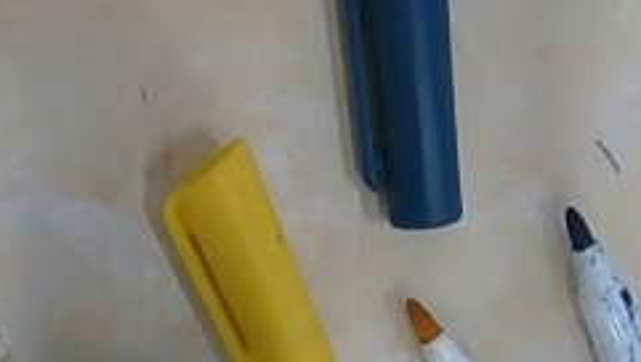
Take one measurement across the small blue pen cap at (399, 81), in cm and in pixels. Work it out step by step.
Real span ≈ 1.4 cm
Opposite edges: (351, 85), (452, 78)
Span in the image = sqrt((452 - 351)^2 + (85 - 78)^2) = 101 px
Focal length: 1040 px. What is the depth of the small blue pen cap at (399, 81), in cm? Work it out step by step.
Distance from the camera = focal length * real span / span in the image = 1040 * 1.4 / 101 = 14.4 cm
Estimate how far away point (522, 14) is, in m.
0.162
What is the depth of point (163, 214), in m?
0.150
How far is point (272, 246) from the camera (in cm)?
14.6
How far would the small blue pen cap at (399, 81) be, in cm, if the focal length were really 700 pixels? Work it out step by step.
Distance from the camera = focal length * real span / span in the image = 700 * 1.4 / 101 = 9.7 cm
